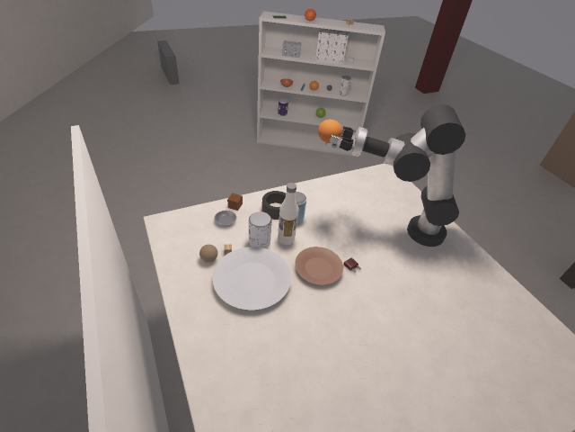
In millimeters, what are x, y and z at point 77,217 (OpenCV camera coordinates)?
(-433, 3, 759)

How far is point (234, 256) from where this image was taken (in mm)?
1169

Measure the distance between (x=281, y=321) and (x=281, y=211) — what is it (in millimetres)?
334

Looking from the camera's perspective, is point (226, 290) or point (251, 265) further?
point (251, 265)

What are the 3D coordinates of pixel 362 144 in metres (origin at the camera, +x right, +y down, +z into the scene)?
(0.216, -0.206, 1.060)

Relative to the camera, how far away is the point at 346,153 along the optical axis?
2904 millimetres

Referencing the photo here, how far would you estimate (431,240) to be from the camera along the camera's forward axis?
1.26m

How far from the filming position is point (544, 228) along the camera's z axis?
8.016 ft

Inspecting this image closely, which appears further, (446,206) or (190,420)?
(190,420)

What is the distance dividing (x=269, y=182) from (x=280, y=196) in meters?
1.23

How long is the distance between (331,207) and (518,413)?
0.82 metres

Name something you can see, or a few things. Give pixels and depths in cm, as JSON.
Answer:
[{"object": "bowl", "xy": [225, 218], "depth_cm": 131.1}, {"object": "ball", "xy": [208, 253], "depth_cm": 112.8}, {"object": "plate", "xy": [252, 278], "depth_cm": 112.7}]

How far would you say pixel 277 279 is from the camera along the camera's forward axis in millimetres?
1128

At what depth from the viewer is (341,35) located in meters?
2.38

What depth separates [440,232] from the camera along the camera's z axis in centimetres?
129.4

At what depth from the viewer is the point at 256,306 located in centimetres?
104.0

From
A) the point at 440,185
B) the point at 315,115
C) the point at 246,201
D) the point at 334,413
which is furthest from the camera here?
the point at 315,115

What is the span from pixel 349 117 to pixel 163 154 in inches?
56.78
